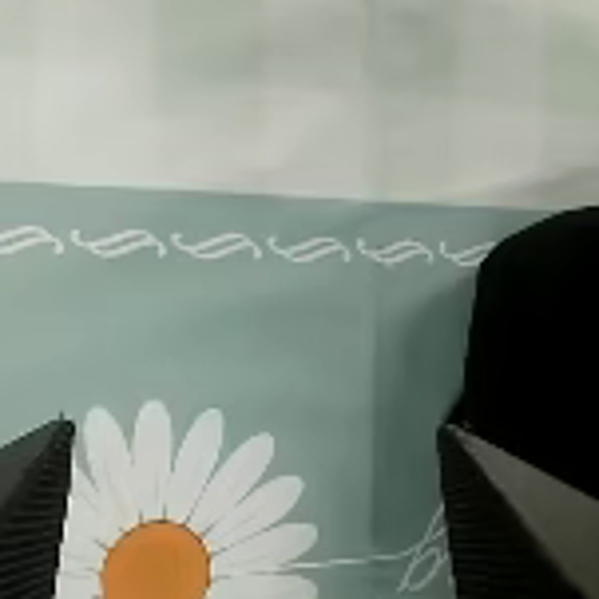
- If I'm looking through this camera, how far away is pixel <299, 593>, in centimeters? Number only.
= 34.0
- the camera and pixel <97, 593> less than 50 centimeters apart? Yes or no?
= Yes
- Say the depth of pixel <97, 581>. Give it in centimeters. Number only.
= 31.3
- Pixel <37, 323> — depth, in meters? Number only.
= 0.306
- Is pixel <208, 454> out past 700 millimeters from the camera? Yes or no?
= No
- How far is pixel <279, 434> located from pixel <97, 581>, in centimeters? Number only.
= 7.9
